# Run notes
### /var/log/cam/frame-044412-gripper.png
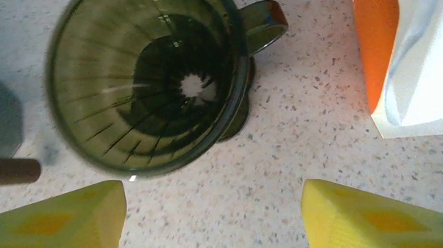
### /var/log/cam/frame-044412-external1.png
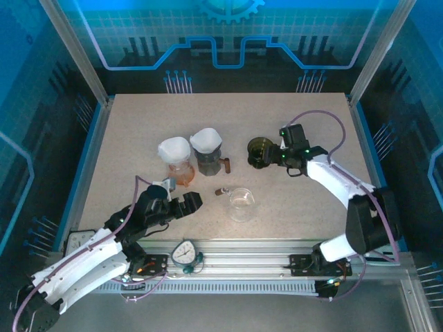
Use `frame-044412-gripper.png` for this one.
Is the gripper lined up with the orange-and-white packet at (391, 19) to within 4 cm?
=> No
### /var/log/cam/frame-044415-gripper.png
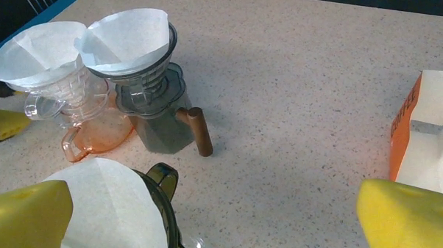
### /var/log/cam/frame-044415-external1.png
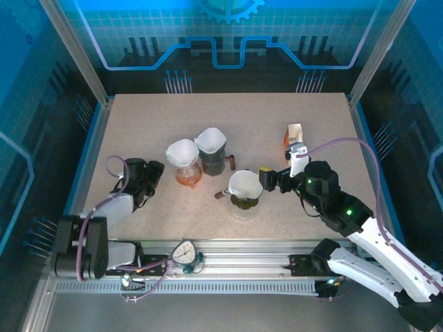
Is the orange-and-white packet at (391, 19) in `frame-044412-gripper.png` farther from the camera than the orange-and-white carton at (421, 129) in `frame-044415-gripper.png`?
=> No
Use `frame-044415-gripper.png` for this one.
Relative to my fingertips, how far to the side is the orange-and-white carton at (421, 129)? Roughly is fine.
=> Right: 28 cm
